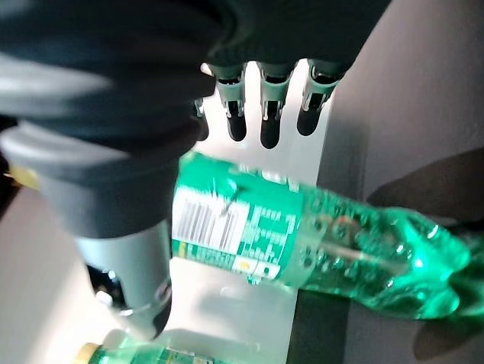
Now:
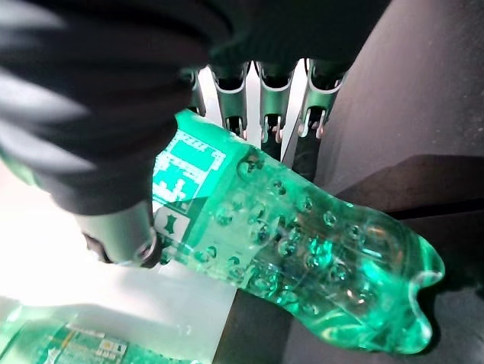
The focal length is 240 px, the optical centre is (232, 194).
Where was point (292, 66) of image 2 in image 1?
on the gripper
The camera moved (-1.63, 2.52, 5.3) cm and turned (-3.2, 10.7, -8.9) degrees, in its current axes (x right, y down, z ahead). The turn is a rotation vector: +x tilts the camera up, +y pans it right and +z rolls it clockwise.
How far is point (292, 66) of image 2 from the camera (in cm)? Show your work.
Match in image 1: it moves with the camera, so can't triangulate
Depth by eye ≈ 10.7 cm
